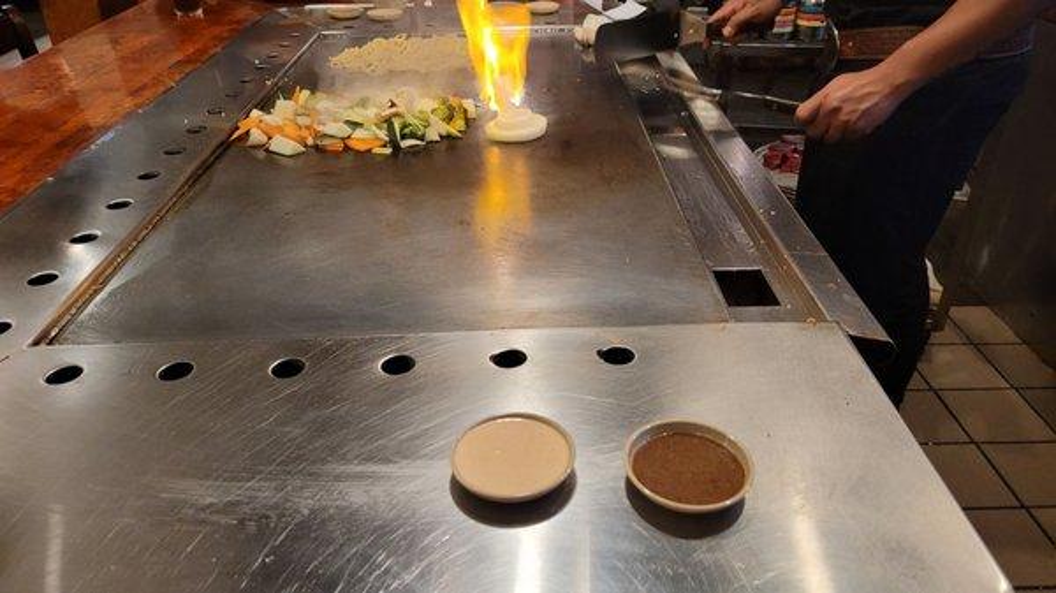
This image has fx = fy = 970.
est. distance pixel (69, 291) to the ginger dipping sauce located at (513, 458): 0.530 metres
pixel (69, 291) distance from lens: 1.010 metres
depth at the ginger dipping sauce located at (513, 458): 0.795 metres
